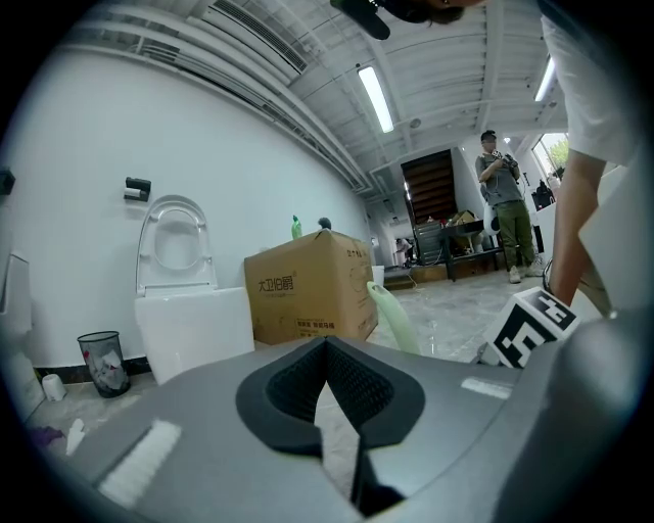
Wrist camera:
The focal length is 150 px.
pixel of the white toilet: 188,305
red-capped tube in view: no
